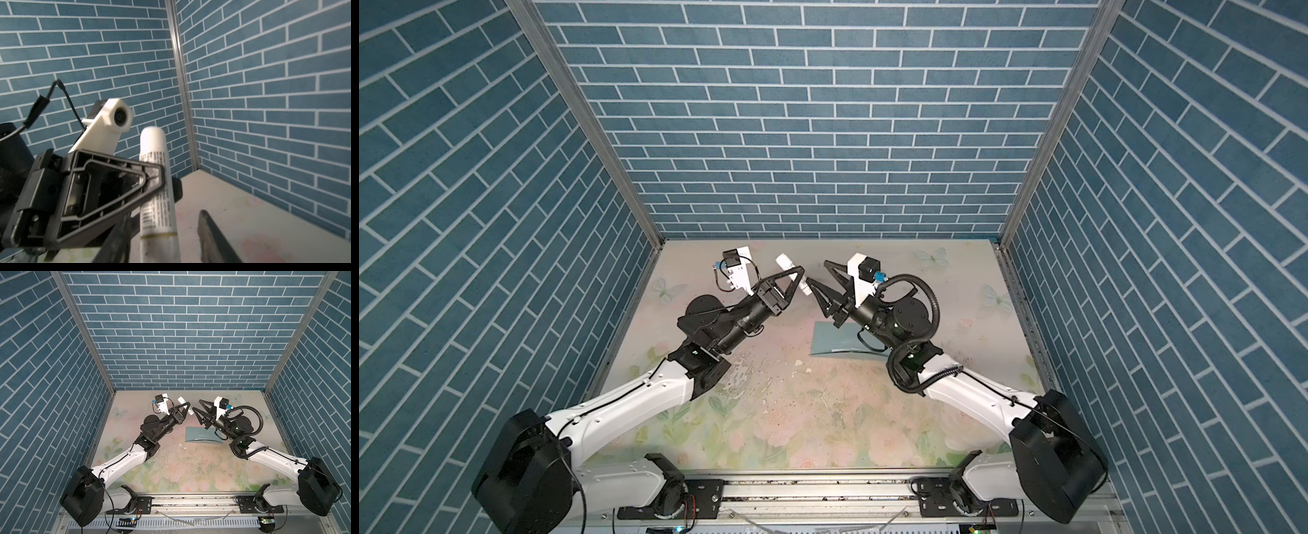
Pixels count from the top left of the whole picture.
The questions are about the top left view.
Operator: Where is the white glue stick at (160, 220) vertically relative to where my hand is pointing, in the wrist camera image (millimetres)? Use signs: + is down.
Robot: 8
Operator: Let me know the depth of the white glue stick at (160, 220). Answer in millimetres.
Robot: 103
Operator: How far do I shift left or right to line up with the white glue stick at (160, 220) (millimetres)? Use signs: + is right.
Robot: -1
